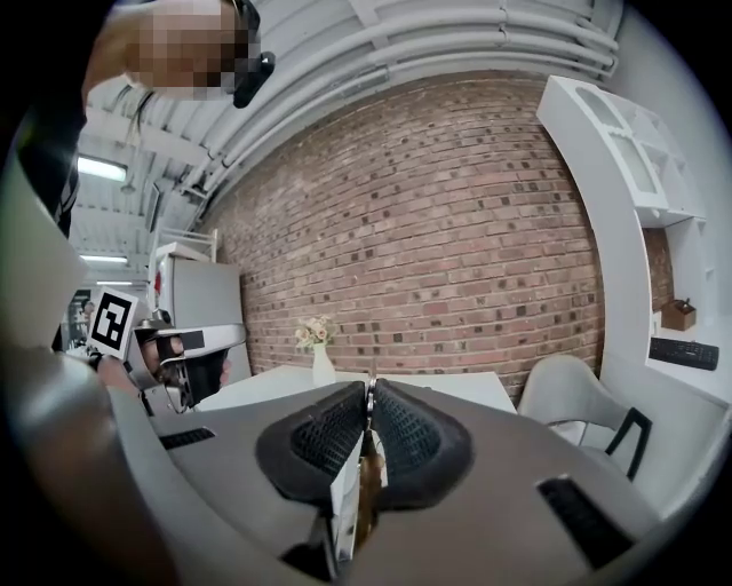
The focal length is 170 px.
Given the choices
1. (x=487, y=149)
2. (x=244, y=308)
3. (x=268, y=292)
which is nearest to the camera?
(x=487, y=149)

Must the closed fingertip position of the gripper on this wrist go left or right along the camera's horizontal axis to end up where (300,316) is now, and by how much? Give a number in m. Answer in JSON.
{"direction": "left", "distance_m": 0.419}

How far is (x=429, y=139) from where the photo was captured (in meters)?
0.738

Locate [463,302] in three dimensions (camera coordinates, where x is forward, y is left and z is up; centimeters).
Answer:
(69.2, -41.1, -3.8)

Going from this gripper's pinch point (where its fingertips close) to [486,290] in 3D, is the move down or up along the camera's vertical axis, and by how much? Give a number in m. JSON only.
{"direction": "up", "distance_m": 0.069}

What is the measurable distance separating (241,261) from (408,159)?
4.961 ft

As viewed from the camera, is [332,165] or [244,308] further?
[244,308]

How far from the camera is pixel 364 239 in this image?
873mm

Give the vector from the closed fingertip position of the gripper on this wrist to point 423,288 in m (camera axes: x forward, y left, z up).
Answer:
(0.652, -0.256, 0.075)

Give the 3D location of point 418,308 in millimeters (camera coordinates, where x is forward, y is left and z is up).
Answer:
(767, -225, -67)

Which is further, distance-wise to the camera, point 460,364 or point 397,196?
point 397,196

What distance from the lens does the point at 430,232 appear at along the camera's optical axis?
0.748 metres

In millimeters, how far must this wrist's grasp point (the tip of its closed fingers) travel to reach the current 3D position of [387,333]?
735

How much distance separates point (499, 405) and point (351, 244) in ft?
3.040

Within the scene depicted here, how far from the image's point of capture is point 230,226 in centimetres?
146.3

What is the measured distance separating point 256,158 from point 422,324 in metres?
2.190

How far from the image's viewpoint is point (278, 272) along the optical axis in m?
1.123

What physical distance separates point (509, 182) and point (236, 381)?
2089 millimetres

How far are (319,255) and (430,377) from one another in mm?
863

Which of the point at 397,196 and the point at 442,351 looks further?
the point at 397,196

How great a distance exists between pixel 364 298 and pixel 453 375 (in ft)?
1.816

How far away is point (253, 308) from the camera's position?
49.04 inches

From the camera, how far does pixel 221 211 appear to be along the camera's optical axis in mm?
1603

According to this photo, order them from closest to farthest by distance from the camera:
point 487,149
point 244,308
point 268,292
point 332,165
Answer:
point 487,149
point 332,165
point 268,292
point 244,308

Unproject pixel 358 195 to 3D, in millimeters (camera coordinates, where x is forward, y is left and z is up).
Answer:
(892, 54, 551)

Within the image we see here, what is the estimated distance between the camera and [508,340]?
61.3 cm

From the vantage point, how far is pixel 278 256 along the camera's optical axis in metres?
1.127
